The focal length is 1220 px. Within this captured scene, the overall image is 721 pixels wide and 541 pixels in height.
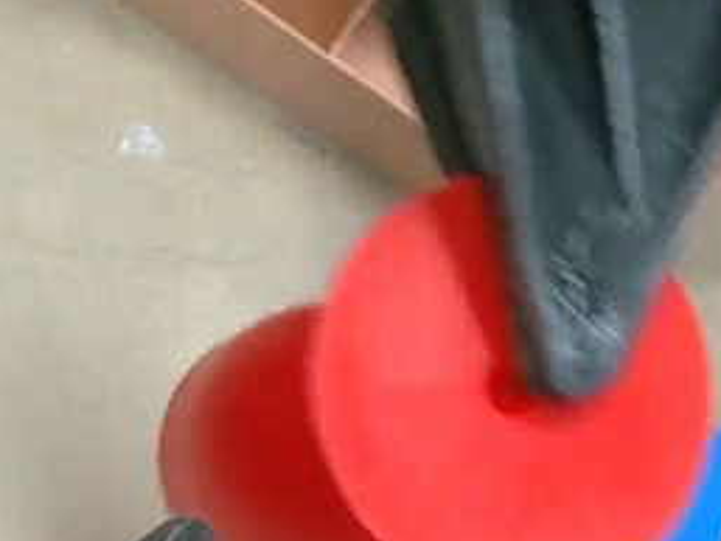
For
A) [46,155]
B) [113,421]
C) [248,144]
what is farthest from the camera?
[248,144]

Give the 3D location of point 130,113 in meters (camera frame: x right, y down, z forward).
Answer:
(-0.089, -0.060, 0.500)

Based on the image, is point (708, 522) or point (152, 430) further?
point (708, 522)

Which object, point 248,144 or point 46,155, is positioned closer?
point 46,155

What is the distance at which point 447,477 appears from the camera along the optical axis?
0.203 metres

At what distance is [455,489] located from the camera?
20.3 cm

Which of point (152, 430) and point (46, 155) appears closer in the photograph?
point (152, 430)

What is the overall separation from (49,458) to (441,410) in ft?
0.828

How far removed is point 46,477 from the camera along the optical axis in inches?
16.55

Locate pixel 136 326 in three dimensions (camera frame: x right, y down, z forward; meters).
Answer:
(-0.082, 0.022, 0.459)

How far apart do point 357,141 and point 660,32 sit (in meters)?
0.318

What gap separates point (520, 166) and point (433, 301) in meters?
0.027

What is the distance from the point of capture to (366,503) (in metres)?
0.199

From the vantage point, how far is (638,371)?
0.216 meters

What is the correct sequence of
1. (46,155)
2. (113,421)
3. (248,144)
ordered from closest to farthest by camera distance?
1. (113,421)
2. (46,155)
3. (248,144)

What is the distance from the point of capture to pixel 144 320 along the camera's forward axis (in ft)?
1.514

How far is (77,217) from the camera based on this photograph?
0.471 m

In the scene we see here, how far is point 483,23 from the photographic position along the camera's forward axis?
0.201 meters

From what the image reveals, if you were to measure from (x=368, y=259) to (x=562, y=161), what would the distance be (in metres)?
0.037

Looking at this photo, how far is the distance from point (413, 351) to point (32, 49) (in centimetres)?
33.3

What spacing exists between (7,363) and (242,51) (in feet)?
0.536

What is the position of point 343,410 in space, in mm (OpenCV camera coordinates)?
(-3, 23, 200)

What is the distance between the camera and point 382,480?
20.0cm
